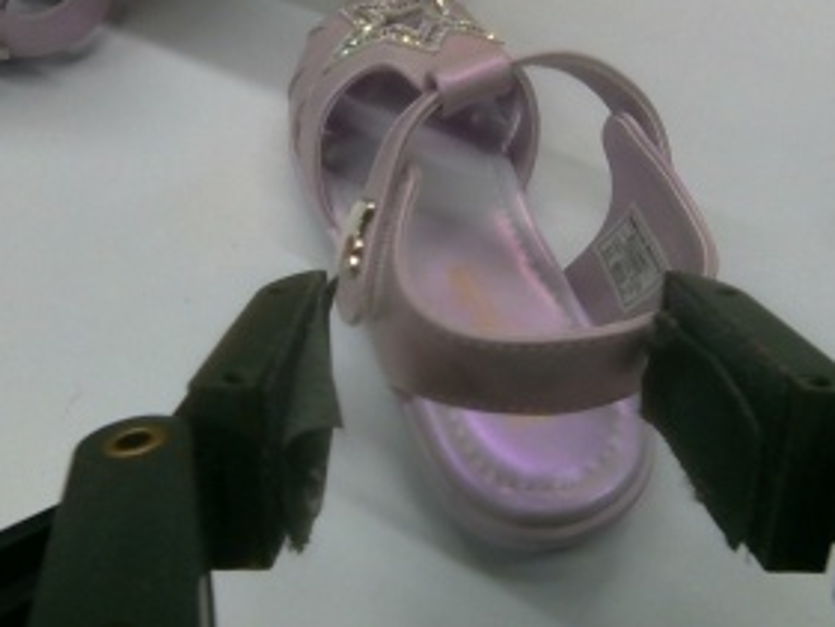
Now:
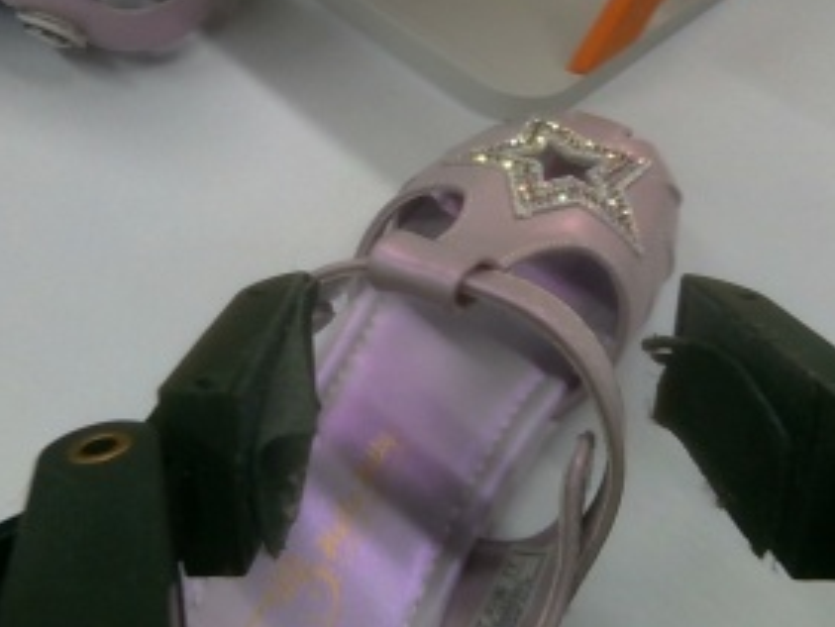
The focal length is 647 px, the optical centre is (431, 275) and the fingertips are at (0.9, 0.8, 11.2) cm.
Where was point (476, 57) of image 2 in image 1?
out of view
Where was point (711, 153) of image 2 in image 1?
[583, 9]
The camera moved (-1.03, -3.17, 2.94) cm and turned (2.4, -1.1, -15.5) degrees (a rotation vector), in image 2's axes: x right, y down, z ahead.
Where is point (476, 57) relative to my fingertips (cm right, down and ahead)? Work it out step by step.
Same point in image 1: out of view, so can't triangulate
Estimated depth ≈ 23.3 cm
Right of the camera = (x − centre x) × depth / focal length = (476 − 431) × 23.3 / 647 = 1.6 cm
Down from the camera = (y − centre y) × depth / focal length = (57 − 275) × 23.3 / 647 = -7.9 cm
Offset = (right, down, depth) − fingertips = (1.6, -7.9, 23.3) − (0.9, 0.8, 11.2) = (0.7, -8.7, 12.1) cm
Would closing now pinch that exact spot? no
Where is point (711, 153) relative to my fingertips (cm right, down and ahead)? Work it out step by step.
Same point in image 1: (583, 9)
Lens distortion: small
Without the rotation = (583, 9) rotated by (-2.4, 1.1, 15.5) degrees = (655, 90)
Shift in y = 90 − 153 = -63 px
Pixels from centre = 90 − 275 = -185 px
Depth = (focal length × move down − pixels from centre × move ahead) / shift = (647 × (-3.17) − (-185) × 2.94) / (-63) = (-2050.99 − (-543.9)) / (-63) = -1507.09 / (-63) = 23.9 cm
Right of the camera = (x − centre x) × depth / focal length = (711 − 431) × 23.9 / 647 = 10.3 cm
Down from the camera = (y − centre y) × depth / focal length = (153 − 275) × 23.9 / 647 = -4.5 cm
Offset = (right, down, depth) − fingertips = (10.3, -4.5, 23.9) − (0.9, 0.8, 11.2) = (9.4, -5.3, 12.7) cm
Would closing now pinch that exact spot? no
